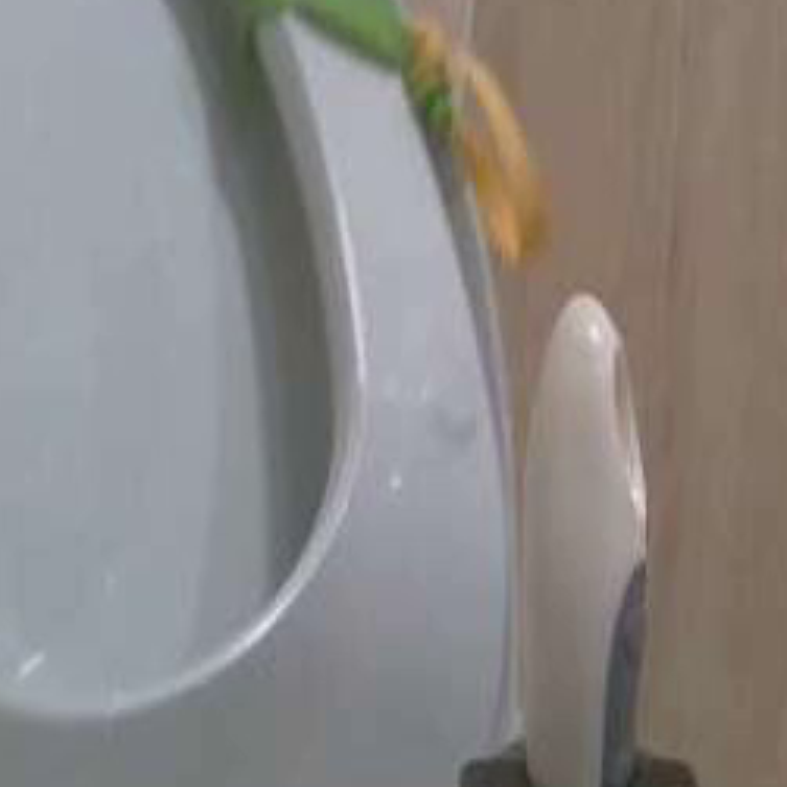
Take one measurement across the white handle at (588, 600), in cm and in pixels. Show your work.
Actual size: about 2.1 cm
Edge pixels: (522, 600), (641, 600)
Apparent size = 641 - 522 = 119 px
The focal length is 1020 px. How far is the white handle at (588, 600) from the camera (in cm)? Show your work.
Distance = focal length * actual size / apparent size = 1020 * 2.1 / 119 = 18.0 cm
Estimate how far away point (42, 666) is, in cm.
32.8
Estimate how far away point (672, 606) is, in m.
0.72
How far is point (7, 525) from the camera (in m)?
0.33
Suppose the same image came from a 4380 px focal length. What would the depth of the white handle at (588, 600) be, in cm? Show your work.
Distance = focal length * actual size / apparent size = 4380 * 2.1 / 119 = 77.3 cm
